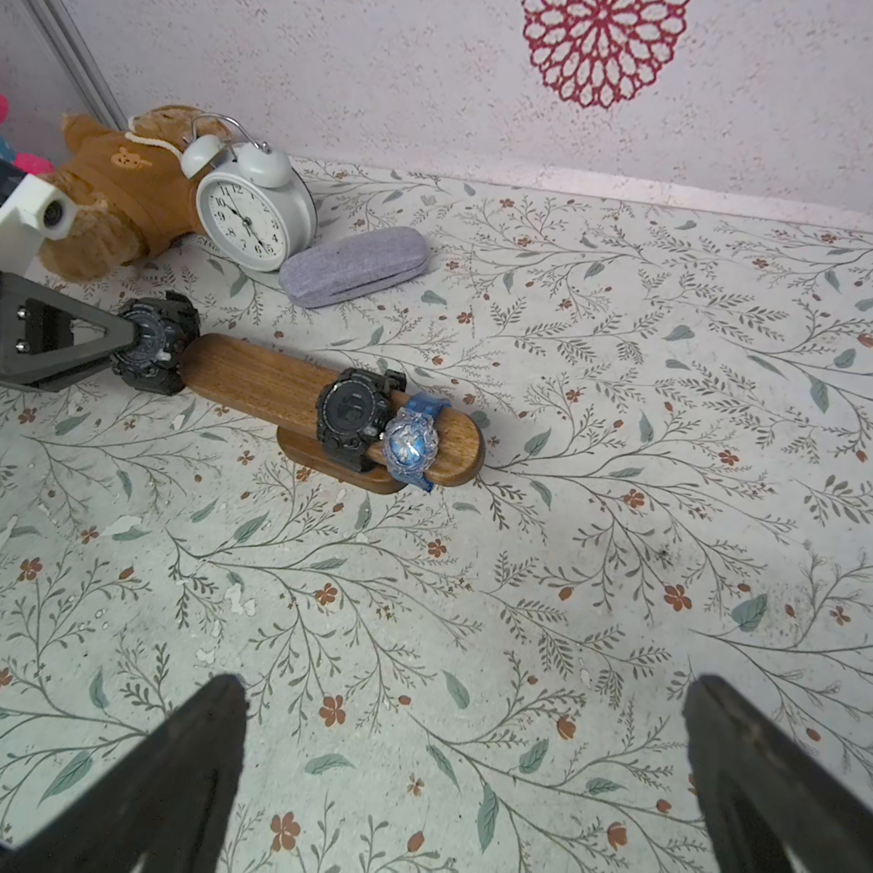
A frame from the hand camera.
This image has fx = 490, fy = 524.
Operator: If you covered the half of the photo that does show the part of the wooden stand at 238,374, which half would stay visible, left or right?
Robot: right
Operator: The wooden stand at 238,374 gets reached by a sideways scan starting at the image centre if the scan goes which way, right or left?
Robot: left
